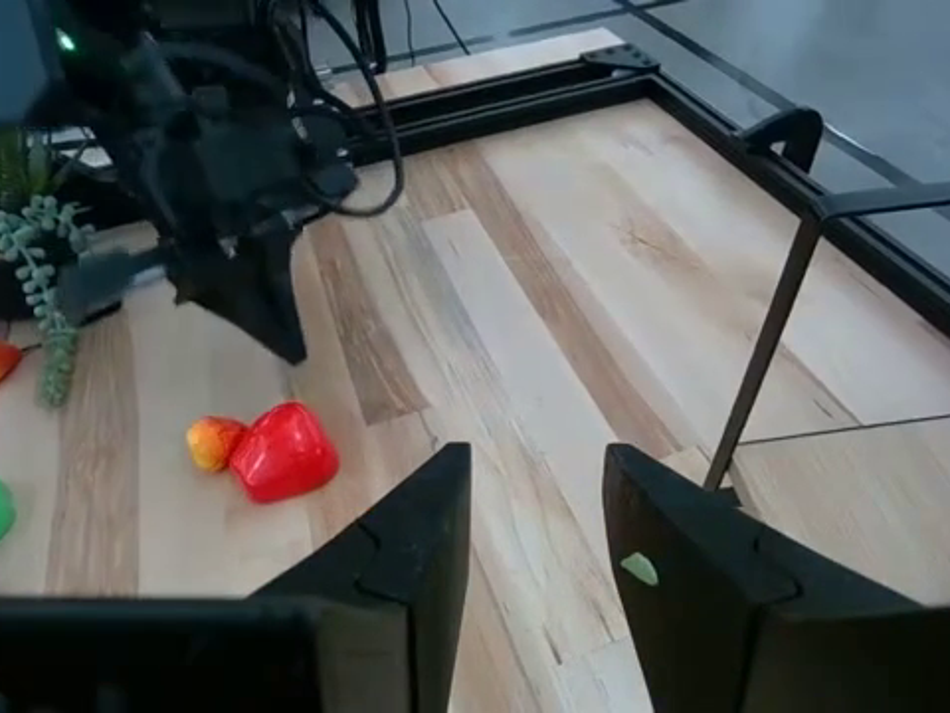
Query: Pulling the glossy red fruit seen at 285,462 to centre it in the picture: is the leading edge its left or right side?
a: left b: right
Result: b
Query: For someone facing the lens head-on, which arm, right or left, would have to reach across their body to touch the glossy red fruit seen at 285,462?
a: right b: left
Result: b
